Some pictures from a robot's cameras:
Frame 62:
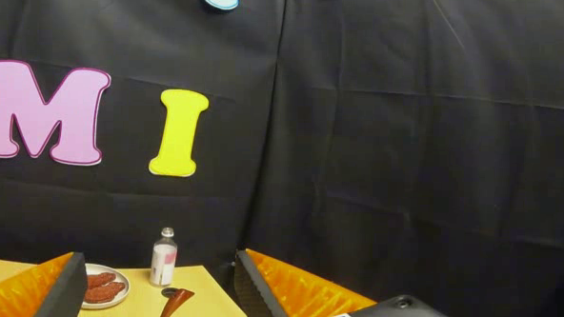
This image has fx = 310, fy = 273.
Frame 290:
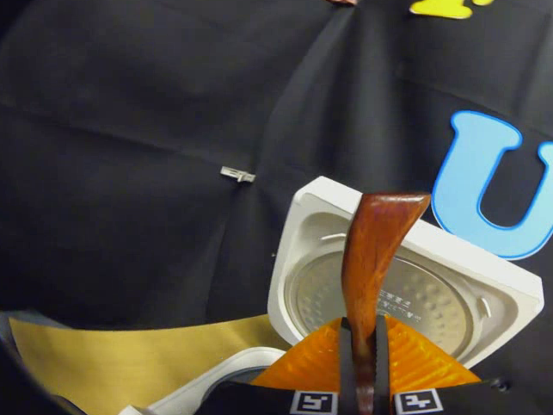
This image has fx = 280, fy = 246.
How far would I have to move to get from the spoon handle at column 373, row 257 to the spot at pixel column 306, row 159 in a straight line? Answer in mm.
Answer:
Best guess: 579mm.
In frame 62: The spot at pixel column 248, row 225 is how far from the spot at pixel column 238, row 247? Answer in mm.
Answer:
Just about 119mm.
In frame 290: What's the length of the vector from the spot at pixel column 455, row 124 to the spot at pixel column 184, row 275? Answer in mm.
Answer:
Estimated: 977mm.
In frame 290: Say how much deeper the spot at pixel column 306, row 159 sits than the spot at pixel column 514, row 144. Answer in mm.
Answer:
278mm, approximately.
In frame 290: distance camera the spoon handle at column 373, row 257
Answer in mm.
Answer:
99mm, roughly.
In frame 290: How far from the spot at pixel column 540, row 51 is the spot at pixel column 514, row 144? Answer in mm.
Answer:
My estimate is 299mm.
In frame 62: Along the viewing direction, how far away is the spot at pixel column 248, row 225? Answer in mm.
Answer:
Approximately 1179mm.
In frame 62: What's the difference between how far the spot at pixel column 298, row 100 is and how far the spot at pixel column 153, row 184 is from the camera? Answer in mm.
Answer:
by 220mm
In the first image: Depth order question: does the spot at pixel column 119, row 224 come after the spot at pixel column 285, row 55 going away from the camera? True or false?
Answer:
false
